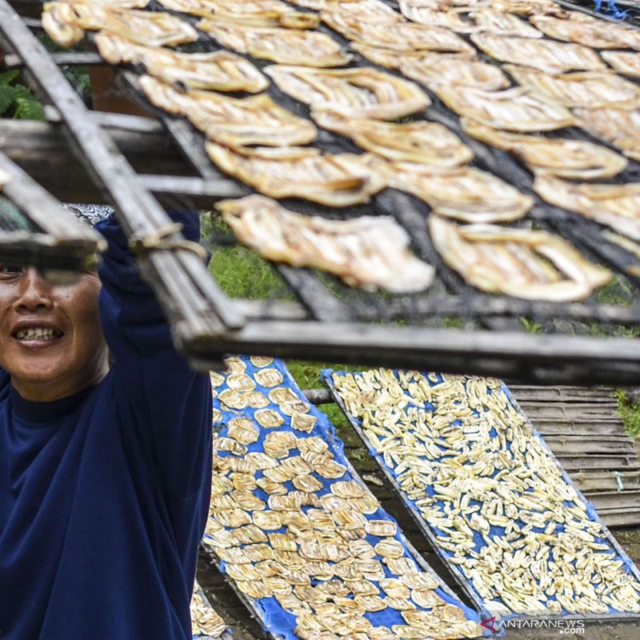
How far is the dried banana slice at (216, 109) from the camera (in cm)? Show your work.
Opposite edges: (151, 103), (317, 130)
Actual span ~ 15.4 cm
Span in pixels = sqrt((317 - 151)**2 + (130 - 103)**2) = 168 px
Focal length ~ 3680 px
Distance = focal length * actual span / span in pixels = 3680 * 15.4 / 168 = 337.3 cm
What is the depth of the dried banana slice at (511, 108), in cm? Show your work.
Opposite edges: (430, 85), (575, 123)
Actual span ~ 14.2 cm
Span in pixels = sqrt((575 - 430)**2 + (123 - 85)**2) = 150 px
Distance = focal length * actual span / span in pixels = 3680 * 14.2 / 150 = 348.4 cm
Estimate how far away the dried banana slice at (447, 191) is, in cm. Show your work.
Opposite edges: (389, 186), (529, 196)
Actual span ~ 12.5 cm
Span in pixels = sqrt((529 - 389)**2 + (196 - 186)**2) = 140 px
Distance = focal length * actual span / span in pixels = 3680 * 12.5 / 140 = 328.6 cm
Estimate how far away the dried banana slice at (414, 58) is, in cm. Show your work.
Opposite edges: (353, 49), (477, 59)
Actual span ~ 12.2 cm
Span in pixels = sqrt((477 - 353)**2 + (59 - 49)**2) = 124 px
Distance = focal length * actual span / span in pixels = 3680 * 12.2 / 124 = 362.1 cm
